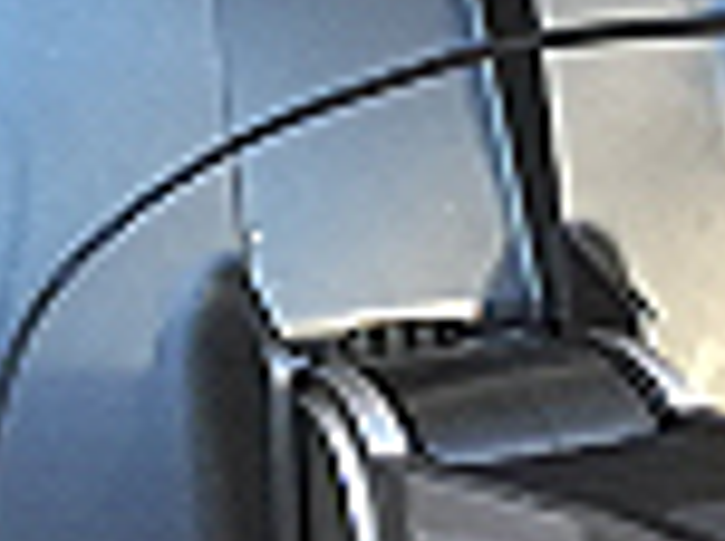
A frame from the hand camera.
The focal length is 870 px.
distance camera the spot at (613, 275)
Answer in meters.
I'd estimate 0.492 meters.
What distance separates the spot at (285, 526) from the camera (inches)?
It's 14.6 inches away.
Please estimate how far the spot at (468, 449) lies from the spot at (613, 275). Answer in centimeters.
approx 18.0 centimeters
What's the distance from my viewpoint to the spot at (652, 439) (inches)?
It's 14.4 inches away.
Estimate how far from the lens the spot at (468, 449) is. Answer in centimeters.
Close to 35.2 centimeters.
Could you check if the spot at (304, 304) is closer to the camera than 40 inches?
Yes
